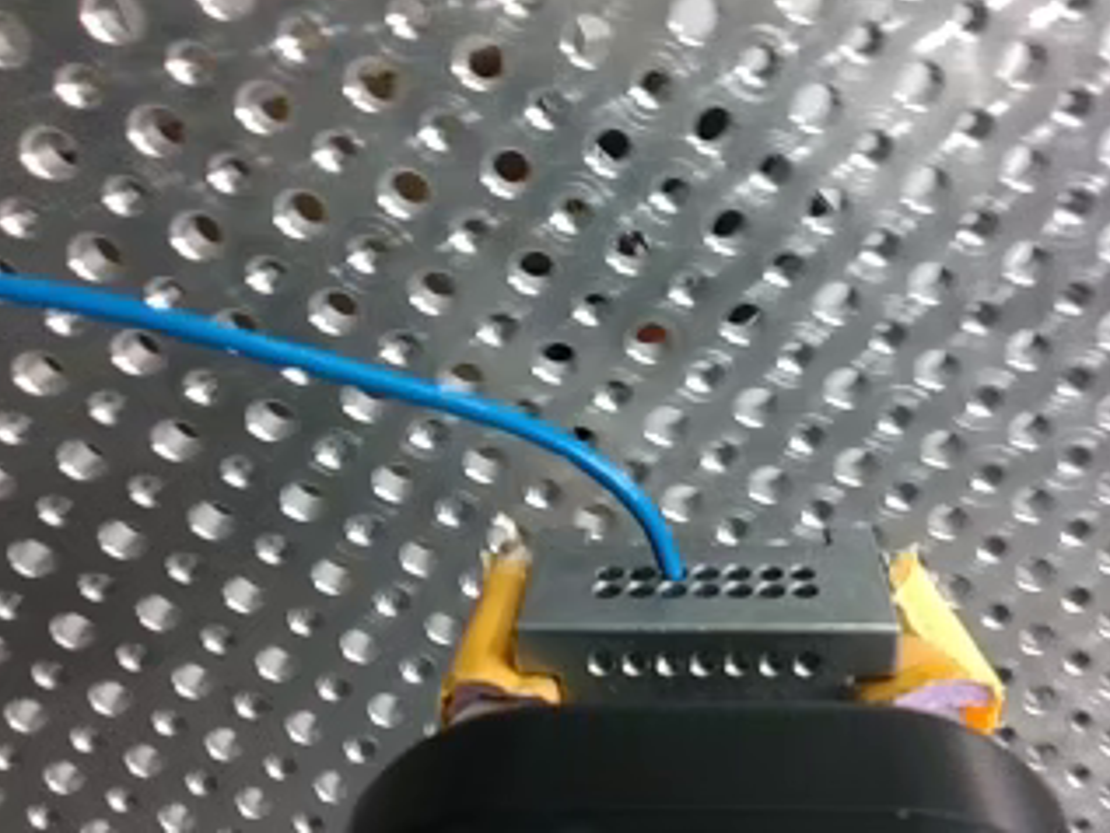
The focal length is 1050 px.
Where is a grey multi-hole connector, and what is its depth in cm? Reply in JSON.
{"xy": [775, 628], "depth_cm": 11.2}
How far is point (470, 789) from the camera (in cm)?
7.8
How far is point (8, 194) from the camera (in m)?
0.20
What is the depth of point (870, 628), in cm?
11.2
